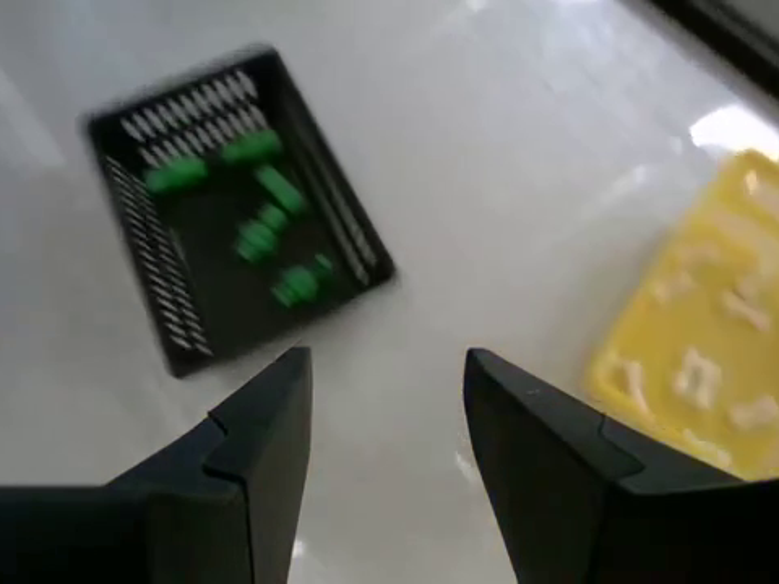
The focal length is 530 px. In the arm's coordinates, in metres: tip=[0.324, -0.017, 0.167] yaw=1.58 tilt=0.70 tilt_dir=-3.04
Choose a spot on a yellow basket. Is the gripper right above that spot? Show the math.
Yellow basket: pixel (731, 370)
Going straight down, the gripper lands at: (396, 434)
Gap right in the image ≈ 0.176 m
Gap up in the image ≈ 0.030 m
Image right, in the arm's axes = (cos(yaw), sin(yaw)) = (cos(1.58), sin(1.58)) = (-0.009, 1.000)
Image up, in the arm's axes = (-sin(yaw), cos(yaw)) = (-1.000, -0.009)
Move = gap right × image right + gap up × image up = 0.176 × (-0.009, 1.000) + 0.030 × (-1.000, -0.009) = (-0.032, 0.176) m
New position = tip + move = (0.324, -0.017) + (-0.032, 0.176) = (0.292, 0.159) m
Length of the move = √((-0.032)² + 0.176²) = 0.179 m
Lined up (within 0.02 m)? 0.179 ≥ 0.02, so no
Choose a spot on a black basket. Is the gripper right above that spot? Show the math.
Black basket: pixel (215, 310)
Going straight down, the gripper lands at: (396, 434)
Gap right in the image ≈ -0.097 m
Gap up in the image ≈ 0.066 m
Image right, in the arm's axes = (cos(yaw), sin(yaw)) = (cos(1.58), sin(1.58)) = (-0.009, 1.000)
Image up, in the arm's axes = (-sin(yaw), cos(yaw)) = (-1.000, -0.009)
Move = gap right × image right + gap up × image up = -0.097 × (-0.009, 1.000) + 0.066 × (-1.000, -0.009) = (-0.065, -0.098) m
New position = tip + move = (0.324, -0.017) + (-0.065, -0.098) = (0.259, -0.115) m
Length of the move = √((-0.065)² + (-0.098)²) = 0.118 m
Lined up (within 0.02 m)? 0.118 ≥ 0.02, so no
